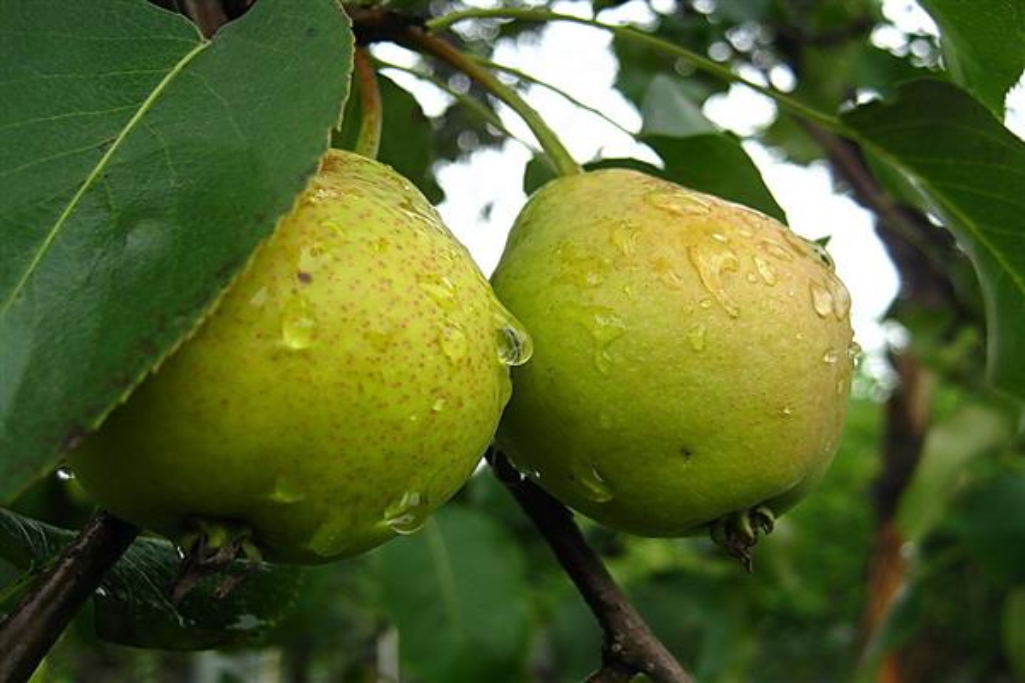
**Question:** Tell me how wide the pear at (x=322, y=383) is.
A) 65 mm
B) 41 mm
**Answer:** A

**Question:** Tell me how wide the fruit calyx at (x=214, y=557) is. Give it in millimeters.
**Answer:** 15 mm

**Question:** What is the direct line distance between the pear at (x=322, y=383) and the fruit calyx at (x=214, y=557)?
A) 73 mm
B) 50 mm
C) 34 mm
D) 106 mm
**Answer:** C

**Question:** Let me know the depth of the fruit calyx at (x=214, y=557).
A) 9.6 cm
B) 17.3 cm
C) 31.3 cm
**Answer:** C

